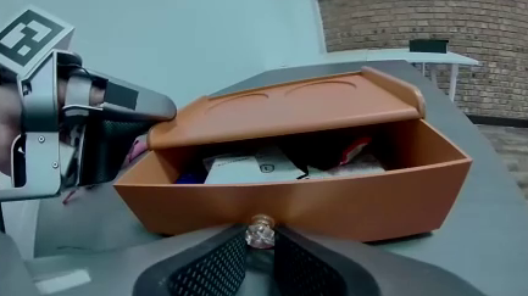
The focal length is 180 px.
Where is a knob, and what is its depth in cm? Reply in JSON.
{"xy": [260, 229], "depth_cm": 8.5}
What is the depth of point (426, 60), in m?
0.679
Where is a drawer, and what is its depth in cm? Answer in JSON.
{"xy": [374, 195], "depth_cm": 7.7}
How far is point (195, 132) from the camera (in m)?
0.161
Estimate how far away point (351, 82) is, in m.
0.181
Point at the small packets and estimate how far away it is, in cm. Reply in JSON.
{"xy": [248, 165], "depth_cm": 14.0}
